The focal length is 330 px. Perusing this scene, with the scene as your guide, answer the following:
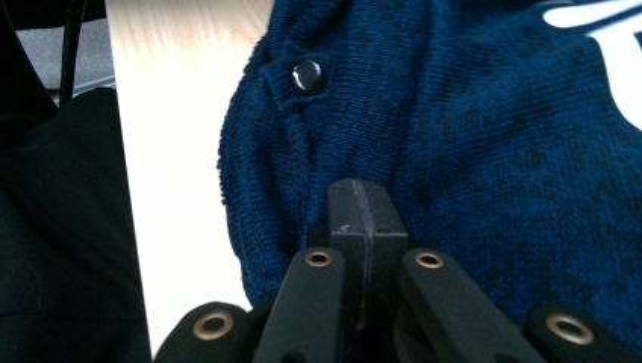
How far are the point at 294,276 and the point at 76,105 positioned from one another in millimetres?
335

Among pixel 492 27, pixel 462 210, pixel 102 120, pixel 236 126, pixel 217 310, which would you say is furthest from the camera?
pixel 102 120

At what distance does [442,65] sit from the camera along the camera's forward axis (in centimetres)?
13.6

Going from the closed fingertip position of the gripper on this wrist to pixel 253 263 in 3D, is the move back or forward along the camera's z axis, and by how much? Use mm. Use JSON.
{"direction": "back", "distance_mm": 19}

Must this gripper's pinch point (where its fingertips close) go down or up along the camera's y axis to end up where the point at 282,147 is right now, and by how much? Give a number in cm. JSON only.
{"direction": "up", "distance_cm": 2.0}

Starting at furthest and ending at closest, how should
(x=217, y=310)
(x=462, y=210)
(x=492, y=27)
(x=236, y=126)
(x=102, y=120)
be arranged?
(x=102, y=120) > (x=492, y=27) > (x=236, y=126) > (x=462, y=210) > (x=217, y=310)

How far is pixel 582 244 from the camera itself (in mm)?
91

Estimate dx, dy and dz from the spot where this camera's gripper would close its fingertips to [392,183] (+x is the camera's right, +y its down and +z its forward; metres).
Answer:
(0.016, -0.006, 0.001)

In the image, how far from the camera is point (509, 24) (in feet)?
0.525

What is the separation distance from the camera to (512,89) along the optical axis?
0.124 metres

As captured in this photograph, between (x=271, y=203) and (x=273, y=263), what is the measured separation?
2.2cm

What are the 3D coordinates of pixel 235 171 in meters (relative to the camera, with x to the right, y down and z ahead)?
(-0.031, -0.003, 0.118)

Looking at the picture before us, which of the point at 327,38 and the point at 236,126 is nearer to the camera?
the point at 236,126

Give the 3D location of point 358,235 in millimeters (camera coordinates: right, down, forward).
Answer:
(9, 13, 77)

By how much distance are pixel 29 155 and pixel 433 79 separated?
0.310 m

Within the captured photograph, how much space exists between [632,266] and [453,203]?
0.047m

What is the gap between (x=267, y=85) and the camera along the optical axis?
0.146 meters

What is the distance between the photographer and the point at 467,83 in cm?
13.4

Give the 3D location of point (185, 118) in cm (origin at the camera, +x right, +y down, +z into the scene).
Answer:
(-6.5, -3.0, 15.9)

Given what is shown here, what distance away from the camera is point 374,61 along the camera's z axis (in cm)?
13.2

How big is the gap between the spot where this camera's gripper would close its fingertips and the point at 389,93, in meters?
0.045

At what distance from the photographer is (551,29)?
0.156 meters

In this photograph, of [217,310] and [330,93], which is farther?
[330,93]

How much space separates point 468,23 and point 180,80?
150mm

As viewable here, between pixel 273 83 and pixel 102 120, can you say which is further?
pixel 102 120

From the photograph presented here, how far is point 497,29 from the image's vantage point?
15.8 cm

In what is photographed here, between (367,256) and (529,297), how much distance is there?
0.161ft
